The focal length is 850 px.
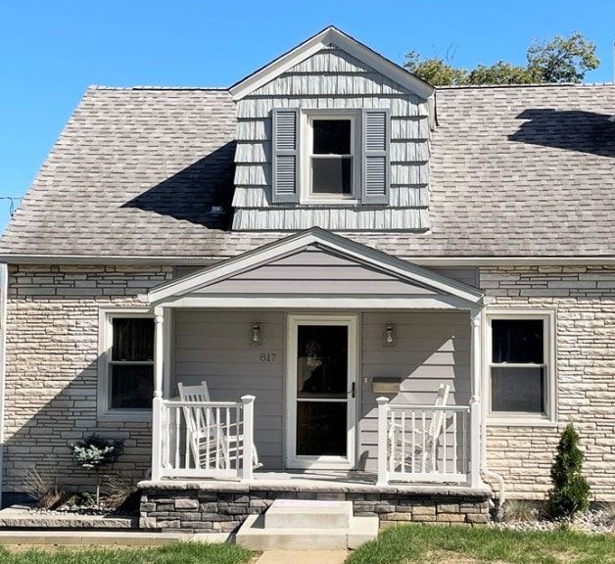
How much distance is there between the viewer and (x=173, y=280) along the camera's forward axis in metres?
10.7

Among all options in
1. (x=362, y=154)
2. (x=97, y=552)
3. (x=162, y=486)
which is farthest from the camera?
(x=362, y=154)

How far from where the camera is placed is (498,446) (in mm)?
11007

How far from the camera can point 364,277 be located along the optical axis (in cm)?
1013

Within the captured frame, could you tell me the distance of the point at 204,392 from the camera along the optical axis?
36.6 feet

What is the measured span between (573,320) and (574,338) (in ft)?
0.75

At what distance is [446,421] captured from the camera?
418 inches

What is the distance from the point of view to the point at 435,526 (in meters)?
9.48

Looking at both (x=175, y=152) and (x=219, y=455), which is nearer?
(x=219, y=455)

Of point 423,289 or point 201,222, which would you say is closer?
point 423,289

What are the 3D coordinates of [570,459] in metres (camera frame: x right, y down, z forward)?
(3.24, 2.19, 10.51)

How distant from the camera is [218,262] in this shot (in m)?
10.9

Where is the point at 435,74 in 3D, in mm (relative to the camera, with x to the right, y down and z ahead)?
(4447, -7208, 29627)

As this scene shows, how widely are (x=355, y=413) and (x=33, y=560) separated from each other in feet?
14.7

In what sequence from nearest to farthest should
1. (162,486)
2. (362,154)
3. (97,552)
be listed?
(97,552) → (162,486) → (362,154)

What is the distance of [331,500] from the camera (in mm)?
9875

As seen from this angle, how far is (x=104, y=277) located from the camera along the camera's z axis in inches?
457

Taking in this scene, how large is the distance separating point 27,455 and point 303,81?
6.33 meters

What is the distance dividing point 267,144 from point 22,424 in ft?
16.7

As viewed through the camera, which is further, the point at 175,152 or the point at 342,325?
the point at 175,152

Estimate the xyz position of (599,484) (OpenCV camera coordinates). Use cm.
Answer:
(373, 258, 1087)

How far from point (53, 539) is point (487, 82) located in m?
23.8

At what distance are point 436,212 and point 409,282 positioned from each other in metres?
2.23
